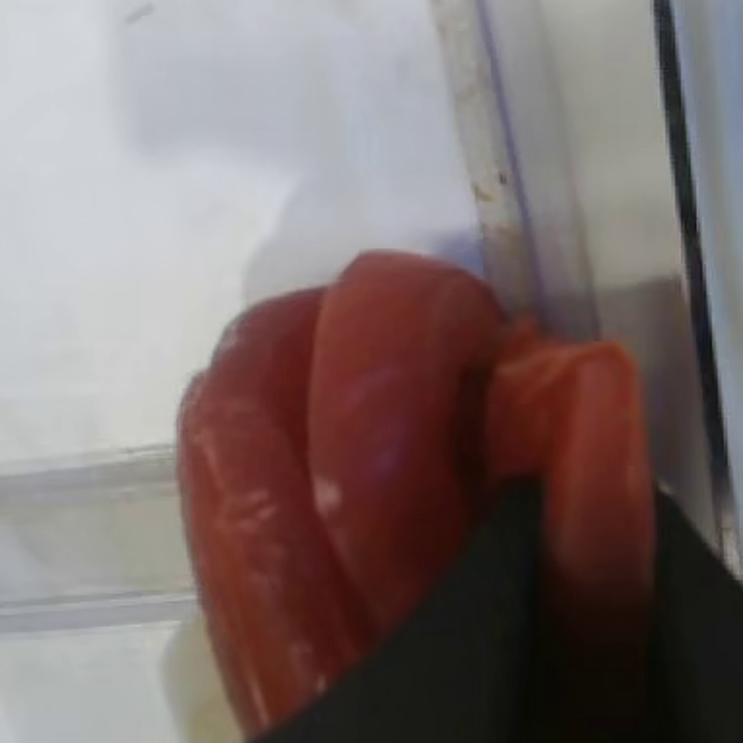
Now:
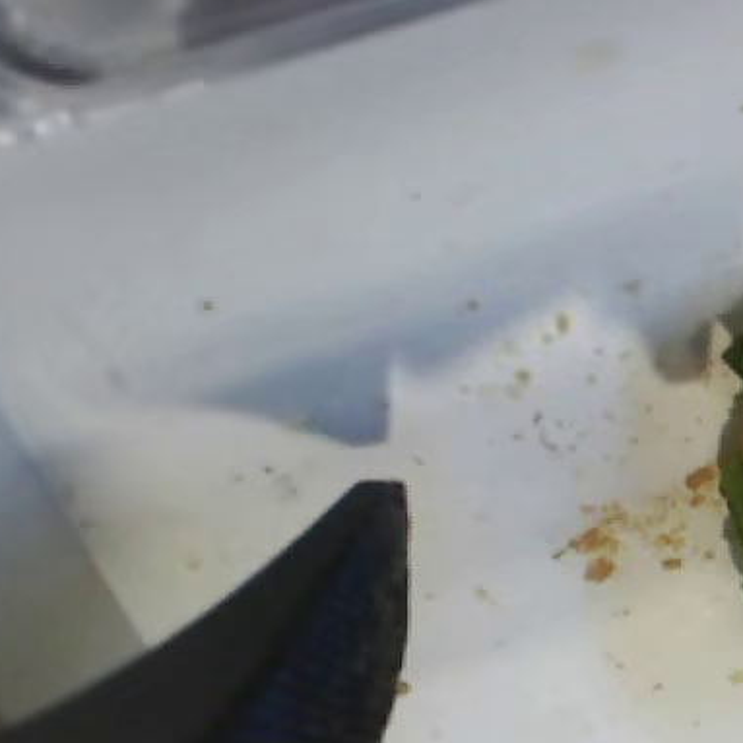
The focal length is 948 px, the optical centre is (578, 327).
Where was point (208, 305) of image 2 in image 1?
out of view
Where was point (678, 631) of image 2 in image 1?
out of view
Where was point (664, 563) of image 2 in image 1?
out of view
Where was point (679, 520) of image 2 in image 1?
out of view
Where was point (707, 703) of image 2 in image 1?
out of view
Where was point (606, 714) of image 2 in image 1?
out of view
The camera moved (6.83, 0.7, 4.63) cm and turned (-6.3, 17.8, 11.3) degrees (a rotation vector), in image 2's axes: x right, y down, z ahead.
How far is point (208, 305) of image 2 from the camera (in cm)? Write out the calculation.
In image 1: out of view, so can't triangulate
Depth by eye ≈ 13.1 cm
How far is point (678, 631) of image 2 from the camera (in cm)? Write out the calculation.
In image 1: out of view, so can't triangulate
Depth by eye ≈ 17.9 cm
